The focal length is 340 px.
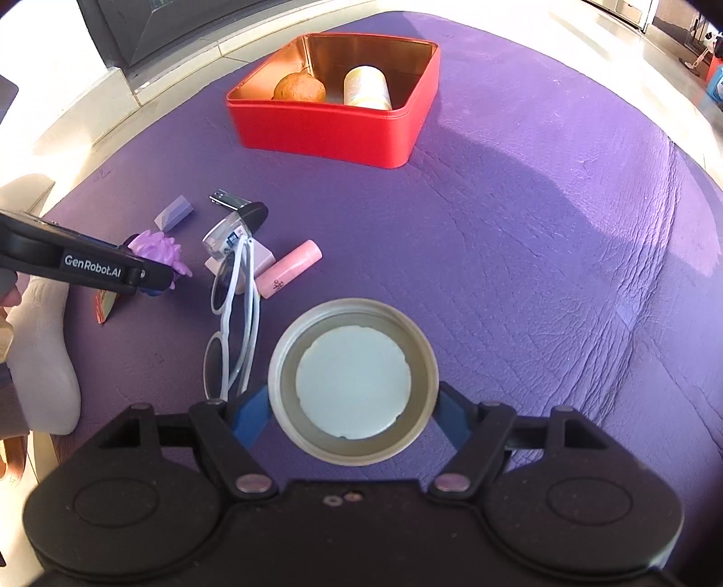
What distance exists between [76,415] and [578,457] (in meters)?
0.337

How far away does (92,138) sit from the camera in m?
0.415

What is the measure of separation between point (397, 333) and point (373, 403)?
0.101 feet

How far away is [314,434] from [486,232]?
0.680 ft

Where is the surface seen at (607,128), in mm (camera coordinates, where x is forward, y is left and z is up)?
(313, -345, 246)

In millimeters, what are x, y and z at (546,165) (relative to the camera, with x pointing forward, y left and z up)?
(282, -197, 147)

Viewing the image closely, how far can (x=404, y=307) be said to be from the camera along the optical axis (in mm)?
232

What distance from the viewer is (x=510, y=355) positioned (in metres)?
0.212

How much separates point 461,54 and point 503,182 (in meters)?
0.306

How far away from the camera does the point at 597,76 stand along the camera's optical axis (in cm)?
40.8

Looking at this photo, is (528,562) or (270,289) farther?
(270,289)

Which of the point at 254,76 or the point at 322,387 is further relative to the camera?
the point at 254,76

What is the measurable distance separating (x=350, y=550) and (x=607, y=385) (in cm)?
24.4

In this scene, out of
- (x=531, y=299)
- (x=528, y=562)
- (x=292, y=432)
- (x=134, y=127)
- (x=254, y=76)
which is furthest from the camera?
(x=134, y=127)

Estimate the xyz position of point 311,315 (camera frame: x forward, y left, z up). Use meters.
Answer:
(0.141, 0.019, -0.003)

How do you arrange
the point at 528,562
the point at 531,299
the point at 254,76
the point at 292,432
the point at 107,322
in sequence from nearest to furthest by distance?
1. the point at 528,562
2. the point at 292,432
3. the point at 531,299
4. the point at 107,322
5. the point at 254,76

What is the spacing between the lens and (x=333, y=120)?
9.99 inches

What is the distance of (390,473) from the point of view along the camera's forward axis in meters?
0.189

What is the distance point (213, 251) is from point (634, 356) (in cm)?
33.6

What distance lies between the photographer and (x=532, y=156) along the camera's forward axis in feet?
0.945

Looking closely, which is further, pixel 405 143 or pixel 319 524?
pixel 405 143

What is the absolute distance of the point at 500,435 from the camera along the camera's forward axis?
7.4 cm

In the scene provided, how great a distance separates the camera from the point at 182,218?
28.5cm
